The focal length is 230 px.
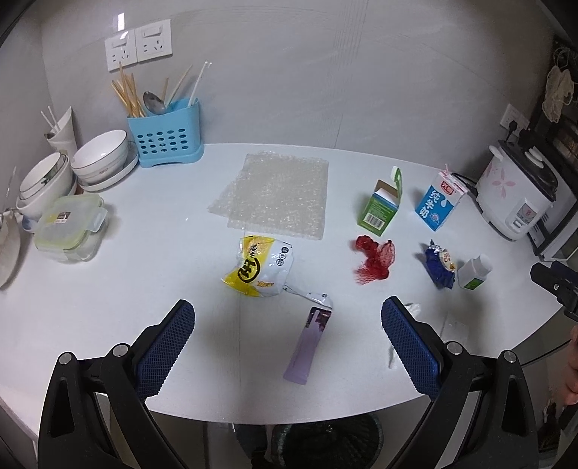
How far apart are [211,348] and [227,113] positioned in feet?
1.529

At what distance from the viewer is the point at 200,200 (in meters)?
0.393

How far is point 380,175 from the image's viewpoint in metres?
0.507

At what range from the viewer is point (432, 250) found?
331 mm

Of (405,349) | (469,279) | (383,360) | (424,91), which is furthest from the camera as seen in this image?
(424,91)

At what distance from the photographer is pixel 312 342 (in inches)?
10.39

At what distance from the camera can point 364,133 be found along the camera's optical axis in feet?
1.685

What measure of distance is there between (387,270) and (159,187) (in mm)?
446

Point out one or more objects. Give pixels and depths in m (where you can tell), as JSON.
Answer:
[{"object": "blue utensil holder", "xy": [164, 134], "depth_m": 0.395}, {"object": "lidded container", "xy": [70, 227]}, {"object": "white counter", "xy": [147, 278], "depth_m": 0.289}, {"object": "purple wrapper", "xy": [309, 344], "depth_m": 0.262}, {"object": "yellow snack bag", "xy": [258, 269], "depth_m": 0.302}]

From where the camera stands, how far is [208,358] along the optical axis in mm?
236

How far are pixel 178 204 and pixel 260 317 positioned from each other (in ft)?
0.832

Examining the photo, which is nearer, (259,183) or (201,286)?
(201,286)

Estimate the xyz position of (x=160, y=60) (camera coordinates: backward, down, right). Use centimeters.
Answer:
(-32.4, -36.9, -26.7)

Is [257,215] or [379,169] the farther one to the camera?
[379,169]

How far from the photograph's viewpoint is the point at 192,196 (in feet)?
1.312

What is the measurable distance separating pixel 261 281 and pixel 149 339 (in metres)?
0.229

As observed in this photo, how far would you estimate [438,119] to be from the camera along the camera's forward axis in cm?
45.9

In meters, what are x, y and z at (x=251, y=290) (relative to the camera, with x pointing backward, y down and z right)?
(-0.289, 0.072, -0.047)
